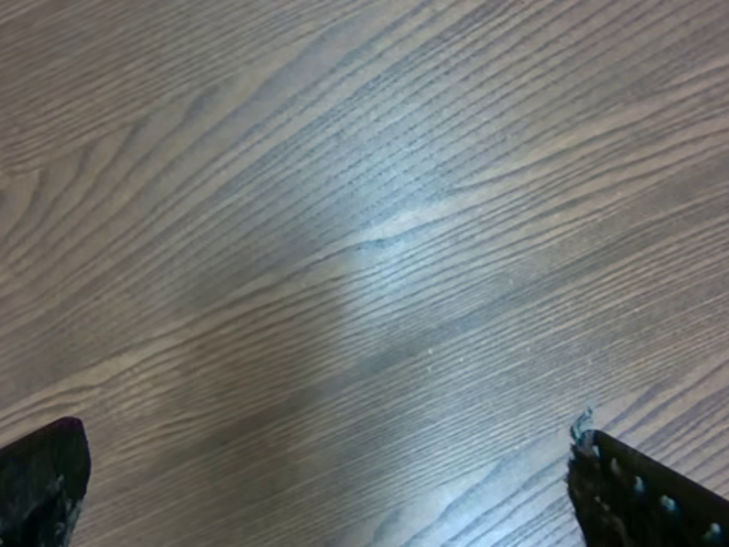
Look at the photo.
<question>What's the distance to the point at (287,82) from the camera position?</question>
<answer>11.7 inches</answer>
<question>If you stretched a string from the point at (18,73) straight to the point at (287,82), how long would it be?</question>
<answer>6.5 inches</answer>
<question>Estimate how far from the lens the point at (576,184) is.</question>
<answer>12.1 inches</answer>
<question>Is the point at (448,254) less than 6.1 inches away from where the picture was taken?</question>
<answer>no</answer>
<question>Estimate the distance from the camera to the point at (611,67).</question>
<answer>12.1 inches</answer>
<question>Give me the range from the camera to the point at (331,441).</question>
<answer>11.9 inches</answer>
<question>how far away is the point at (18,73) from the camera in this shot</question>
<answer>11.4 inches</answer>
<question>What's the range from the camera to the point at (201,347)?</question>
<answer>11.7 inches</answer>
